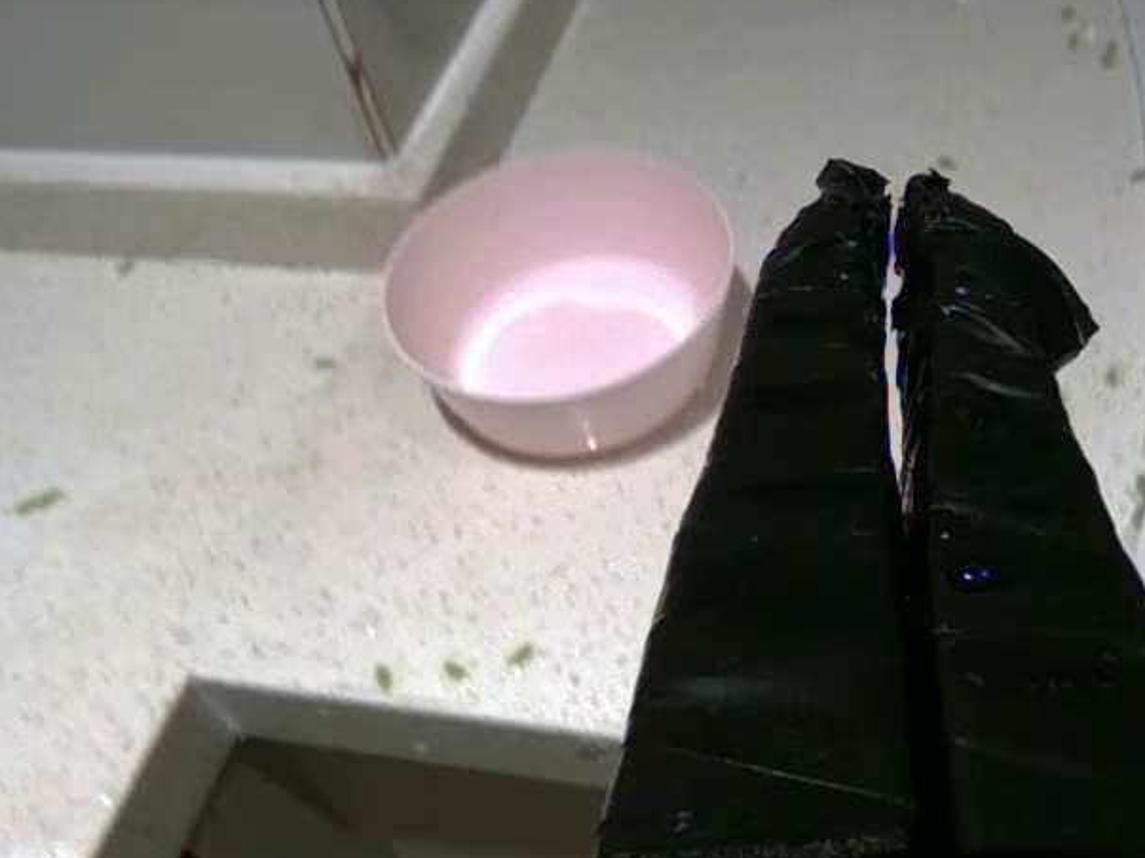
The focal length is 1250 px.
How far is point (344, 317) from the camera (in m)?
0.465
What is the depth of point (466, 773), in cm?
39.1
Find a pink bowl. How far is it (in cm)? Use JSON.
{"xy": [559, 266], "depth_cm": 46.6}
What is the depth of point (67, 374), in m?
0.459
